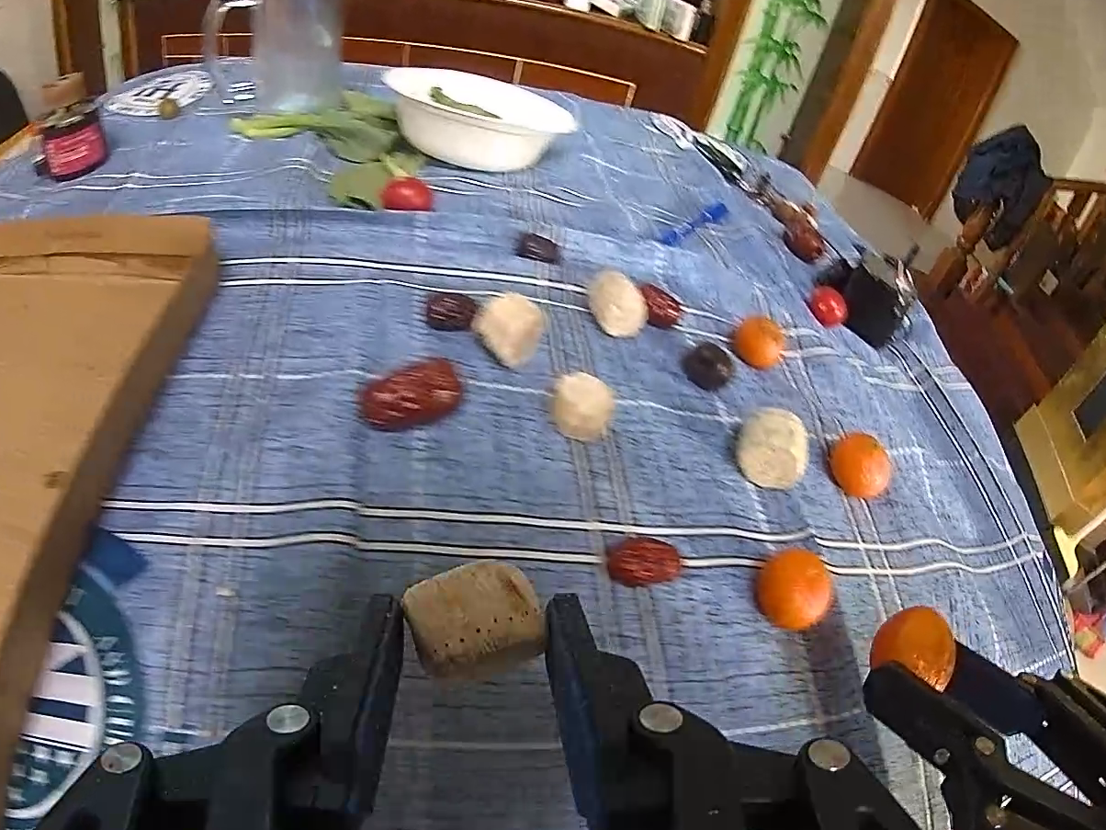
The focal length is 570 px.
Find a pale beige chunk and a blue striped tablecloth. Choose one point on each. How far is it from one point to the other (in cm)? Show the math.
Pale beige chunk: at (475, 620), depth ≈ 11.0 cm
Blue striped tablecloth: at (294, 505), depth ≈ 20.5 cm
Gap in the image plane ≈ 7.0 cm
Depth gap = 20.5 − 11.0 = 9.5 cm
Distance = √(gap in the image plane² + depth gap²) = √(7.0² + 9.5²) = 11.8 cm
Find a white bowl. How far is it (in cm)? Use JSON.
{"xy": [478, 119], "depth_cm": 33.3}
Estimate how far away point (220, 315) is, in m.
0.262
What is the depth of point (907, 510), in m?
0.247
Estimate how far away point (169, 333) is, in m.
0.221
